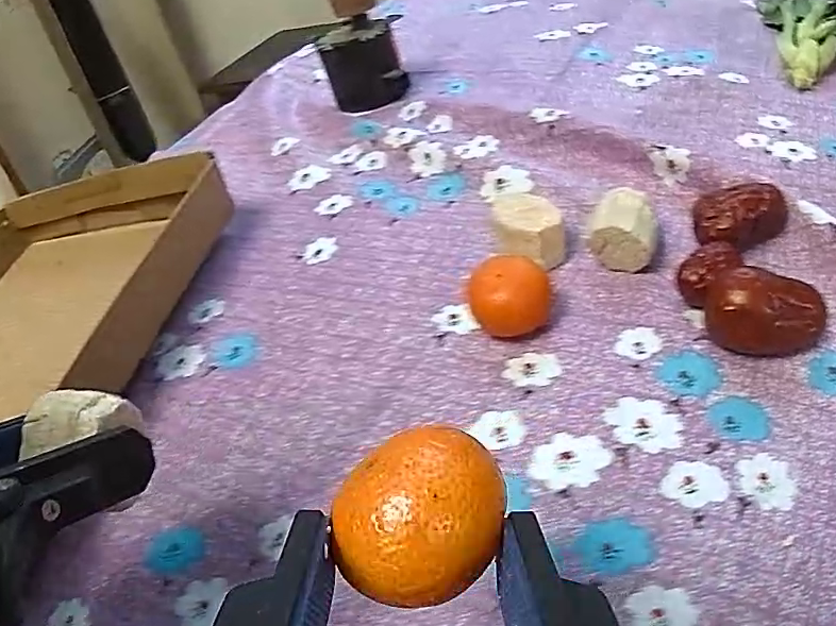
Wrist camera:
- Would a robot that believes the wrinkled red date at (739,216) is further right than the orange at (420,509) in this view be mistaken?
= no
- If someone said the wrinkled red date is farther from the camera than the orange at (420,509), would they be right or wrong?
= right
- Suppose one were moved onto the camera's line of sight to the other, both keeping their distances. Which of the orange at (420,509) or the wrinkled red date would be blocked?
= the wrinkled red date
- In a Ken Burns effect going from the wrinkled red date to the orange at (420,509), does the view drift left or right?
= left
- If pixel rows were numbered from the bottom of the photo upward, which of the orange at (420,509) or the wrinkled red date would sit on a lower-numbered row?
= the orange
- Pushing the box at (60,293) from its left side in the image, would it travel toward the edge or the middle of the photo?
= the middle
